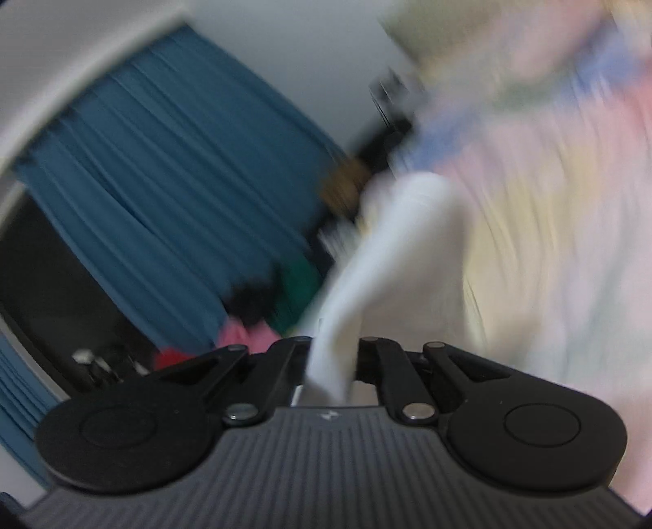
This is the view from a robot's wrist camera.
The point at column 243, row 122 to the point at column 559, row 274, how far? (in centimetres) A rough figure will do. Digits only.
181
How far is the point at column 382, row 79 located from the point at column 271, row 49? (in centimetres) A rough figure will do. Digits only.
75
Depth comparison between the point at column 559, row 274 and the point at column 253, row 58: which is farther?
point at column 253, row 58
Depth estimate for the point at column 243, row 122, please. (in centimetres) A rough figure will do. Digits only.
166
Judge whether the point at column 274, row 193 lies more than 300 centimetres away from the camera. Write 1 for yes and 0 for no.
0
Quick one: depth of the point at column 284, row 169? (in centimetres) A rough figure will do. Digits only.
173
